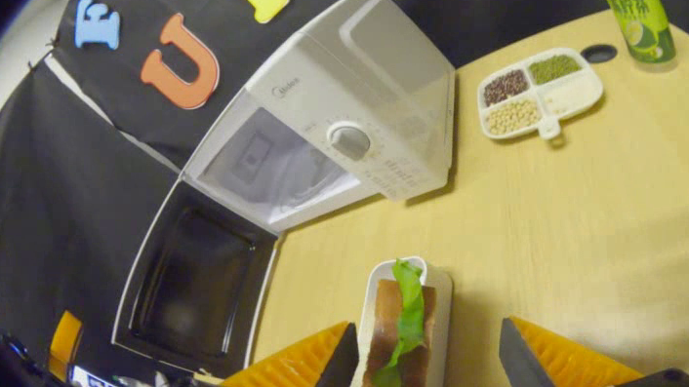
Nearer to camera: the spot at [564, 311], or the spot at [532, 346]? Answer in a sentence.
The spot at [532, 346] is nearer.

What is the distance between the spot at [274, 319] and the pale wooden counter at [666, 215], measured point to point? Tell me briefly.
About 55.6 cm.

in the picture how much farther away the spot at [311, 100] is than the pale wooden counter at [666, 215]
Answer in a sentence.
The spot at [311, 100] sits 13.9 cm further back.

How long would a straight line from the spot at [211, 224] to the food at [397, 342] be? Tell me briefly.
Around 50.2 cm.

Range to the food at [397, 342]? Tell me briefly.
Roughly 14.6 cm from the viewpoint.

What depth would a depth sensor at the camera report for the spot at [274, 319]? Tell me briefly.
Maybe 49.3 cm.

